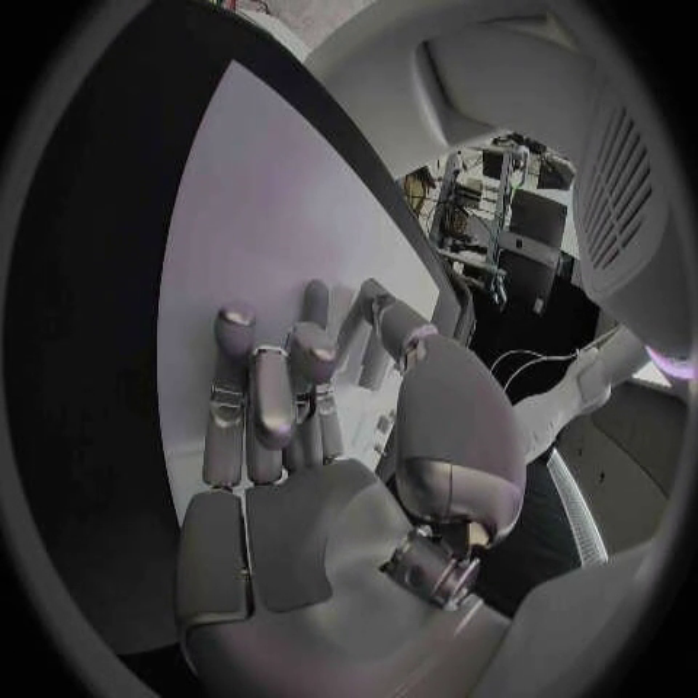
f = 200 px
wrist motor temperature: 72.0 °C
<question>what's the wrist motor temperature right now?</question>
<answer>the wrist motor is at 72.0 °C.</answer>
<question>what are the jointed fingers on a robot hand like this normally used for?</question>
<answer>they're normally used for gripping and handling objects.</answer>
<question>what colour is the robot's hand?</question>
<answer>the robot's hand is grey.</answer>
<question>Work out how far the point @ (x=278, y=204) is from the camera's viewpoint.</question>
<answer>3.6 in</answer>
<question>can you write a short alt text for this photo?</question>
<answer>a fisheye wrist view of a robot hand with its fingers over a pale surface, with cluttered equipment in the background.</answer>
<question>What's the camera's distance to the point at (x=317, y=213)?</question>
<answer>4.4 in</answer>
